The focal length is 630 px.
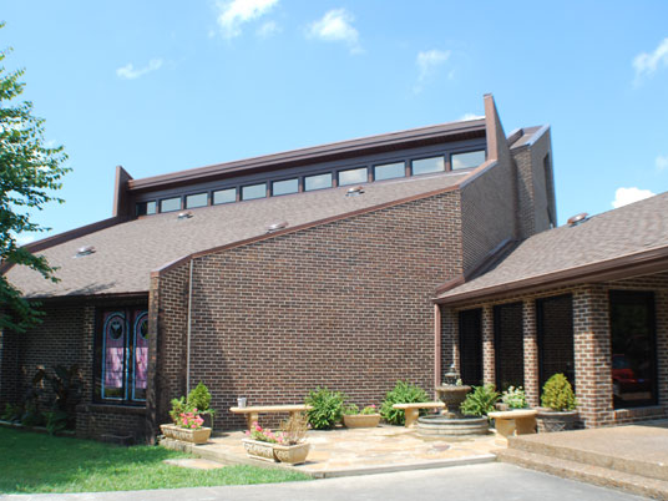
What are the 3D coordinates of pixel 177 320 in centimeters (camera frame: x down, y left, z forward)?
(146, 324, 1300)

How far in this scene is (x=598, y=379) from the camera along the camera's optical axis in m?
11.3

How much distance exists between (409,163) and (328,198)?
3.03 meters

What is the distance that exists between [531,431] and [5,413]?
13.3m

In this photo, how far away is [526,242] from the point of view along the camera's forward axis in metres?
18.4

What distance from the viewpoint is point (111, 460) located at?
10755 millimetres

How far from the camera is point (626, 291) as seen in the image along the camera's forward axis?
12.2 meters

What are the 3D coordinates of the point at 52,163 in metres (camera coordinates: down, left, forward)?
(-1.84, 5.96, 13.26)

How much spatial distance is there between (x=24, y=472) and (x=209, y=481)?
3379 millimetres

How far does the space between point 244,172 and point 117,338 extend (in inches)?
428

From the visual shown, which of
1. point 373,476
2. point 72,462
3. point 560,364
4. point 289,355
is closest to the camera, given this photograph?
point 373,476

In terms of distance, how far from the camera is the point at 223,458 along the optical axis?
10.5 m

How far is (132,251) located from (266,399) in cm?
719

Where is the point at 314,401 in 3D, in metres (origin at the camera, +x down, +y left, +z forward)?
(3.32, 0.43, 13.84)

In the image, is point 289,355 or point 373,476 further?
point 289,355

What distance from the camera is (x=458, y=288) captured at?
51.4 ft

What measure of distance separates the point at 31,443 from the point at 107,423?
5.36ft

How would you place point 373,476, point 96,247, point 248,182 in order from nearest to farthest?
point 373,476
point 96,247
point 248,182

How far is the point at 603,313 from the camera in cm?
1153

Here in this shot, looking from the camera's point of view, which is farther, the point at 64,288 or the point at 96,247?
the point at 96,247

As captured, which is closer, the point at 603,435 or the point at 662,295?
the point at 603,435

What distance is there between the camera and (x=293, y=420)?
10129mm

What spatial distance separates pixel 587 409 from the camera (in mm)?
11320
